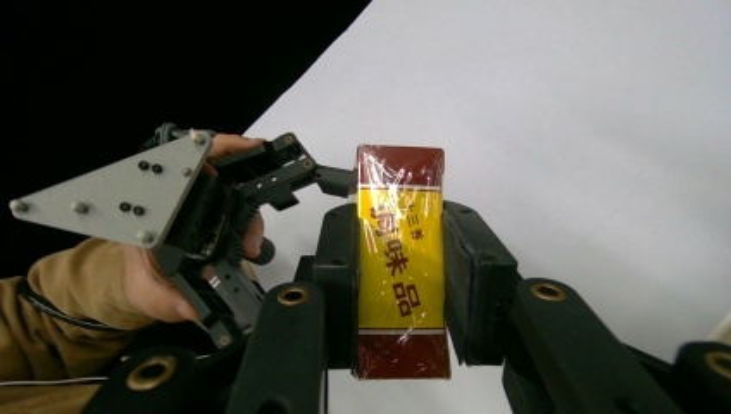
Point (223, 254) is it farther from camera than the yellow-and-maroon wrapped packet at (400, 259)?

yes

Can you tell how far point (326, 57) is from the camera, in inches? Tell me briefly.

About 22.0 inches.

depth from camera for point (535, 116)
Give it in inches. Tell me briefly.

Close to 13.1 inches.

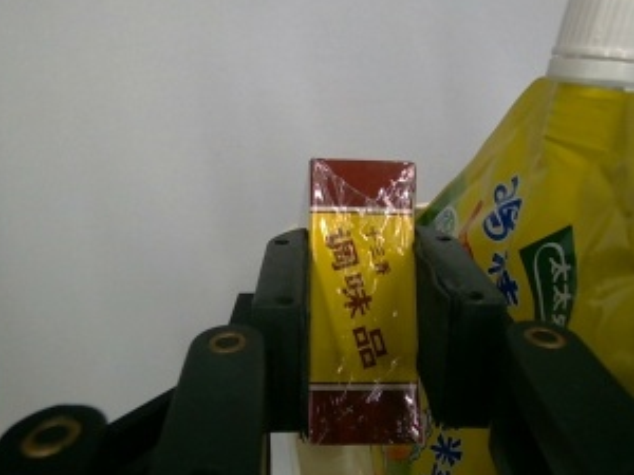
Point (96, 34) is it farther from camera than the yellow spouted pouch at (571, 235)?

yes

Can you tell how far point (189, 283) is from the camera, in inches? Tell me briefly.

About 10.5 inches.

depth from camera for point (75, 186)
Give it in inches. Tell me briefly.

Close to 10.4 inches.

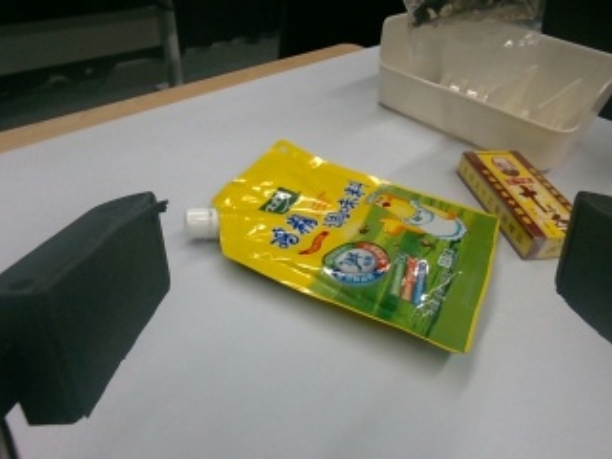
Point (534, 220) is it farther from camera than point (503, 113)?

no

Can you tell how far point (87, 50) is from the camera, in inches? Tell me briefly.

About 61.5 inches.

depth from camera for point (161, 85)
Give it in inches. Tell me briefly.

Close to 77.1 inches.

